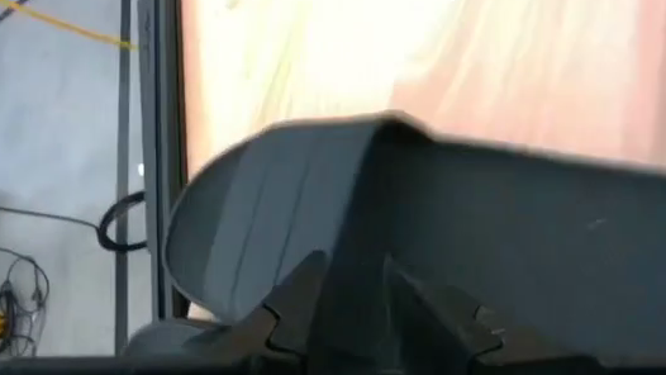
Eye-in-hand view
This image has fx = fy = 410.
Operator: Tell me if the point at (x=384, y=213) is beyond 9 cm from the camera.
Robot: Yes
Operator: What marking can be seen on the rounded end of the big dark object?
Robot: Thin parallel lines
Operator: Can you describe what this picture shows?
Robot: A close, slightly blurry view of a large dark curved object near a gripper, over a pale pinkish surface with a dark edge, with a grey floor and cables to the left.
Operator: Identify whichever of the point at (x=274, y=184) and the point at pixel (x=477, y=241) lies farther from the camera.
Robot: The point at (x=274, y=184)
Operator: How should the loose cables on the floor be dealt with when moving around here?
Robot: Avoid snagging or pulling them
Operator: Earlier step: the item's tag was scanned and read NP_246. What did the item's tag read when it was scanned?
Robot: NP_246
